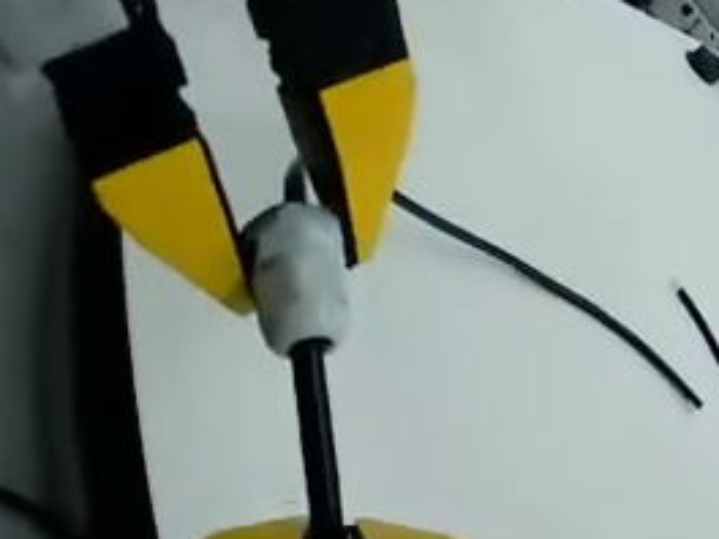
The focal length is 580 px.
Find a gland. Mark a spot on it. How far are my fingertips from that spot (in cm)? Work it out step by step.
Where the fingertips would meet: pixel (357, 532), depth ~ 12.5 cm
Gland: pixel (298, 279), depth ~ 11.1 cm
Ahead = object depth - fingertip depth = 11.1 - 12.5 = -1.4 cm
Right of the fingertips ~ -1.2 cm
Down from the fingertips ~ -6.0 cm
Straight-line distance = sqrt(ahead**2 + right**2 + down**2) = sqrt((-1.4)**2 + (-1.2)**2 + (-6.0)**2) = 6.3 cm
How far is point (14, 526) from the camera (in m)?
0.17
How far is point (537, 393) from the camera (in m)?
0.29
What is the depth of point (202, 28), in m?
0.33
